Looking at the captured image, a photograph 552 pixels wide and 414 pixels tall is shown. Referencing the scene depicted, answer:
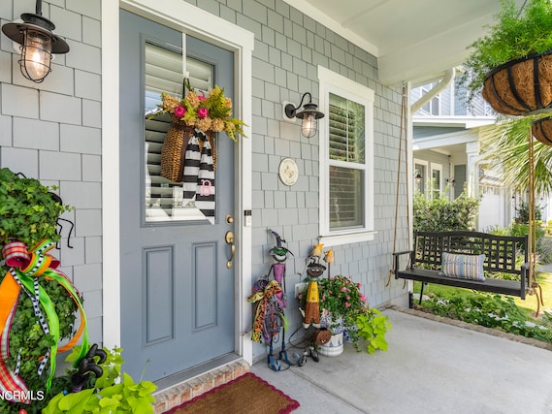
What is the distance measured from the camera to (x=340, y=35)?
10.7 ft

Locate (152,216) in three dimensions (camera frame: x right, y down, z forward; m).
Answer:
(-0.77, 0.06, 2.01)

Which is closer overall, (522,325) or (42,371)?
(42,371)

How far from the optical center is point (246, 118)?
2.38m

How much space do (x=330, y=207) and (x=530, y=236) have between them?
167 cm

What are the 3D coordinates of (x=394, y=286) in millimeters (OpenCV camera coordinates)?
(1442, 971, 4018)

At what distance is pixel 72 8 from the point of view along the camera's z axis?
5.33ft

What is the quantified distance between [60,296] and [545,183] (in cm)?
518

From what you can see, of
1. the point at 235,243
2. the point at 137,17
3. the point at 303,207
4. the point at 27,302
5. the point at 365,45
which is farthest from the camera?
the point at 365,45

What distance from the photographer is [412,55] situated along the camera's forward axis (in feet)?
11.4

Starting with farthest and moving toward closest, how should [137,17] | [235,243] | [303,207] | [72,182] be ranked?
[303,207], [235,243], [137,17], [72,182]

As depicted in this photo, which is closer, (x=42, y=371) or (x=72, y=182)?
(x=42, y=371)

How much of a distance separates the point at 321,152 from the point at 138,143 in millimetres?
1659

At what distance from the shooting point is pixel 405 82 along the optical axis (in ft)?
13.0

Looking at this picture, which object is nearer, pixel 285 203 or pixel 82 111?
pixel 82 111

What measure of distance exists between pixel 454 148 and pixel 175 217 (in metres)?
8.75

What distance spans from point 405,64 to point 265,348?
3180 millimetres

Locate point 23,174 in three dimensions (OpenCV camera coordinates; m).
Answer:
(-1.16, -0.15, 1.47)

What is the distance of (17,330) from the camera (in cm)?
109

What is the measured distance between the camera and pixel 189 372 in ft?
6.95

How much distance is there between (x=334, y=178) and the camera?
3258 millimetres

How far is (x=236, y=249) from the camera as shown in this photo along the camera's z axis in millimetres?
2388

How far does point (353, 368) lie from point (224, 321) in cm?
99
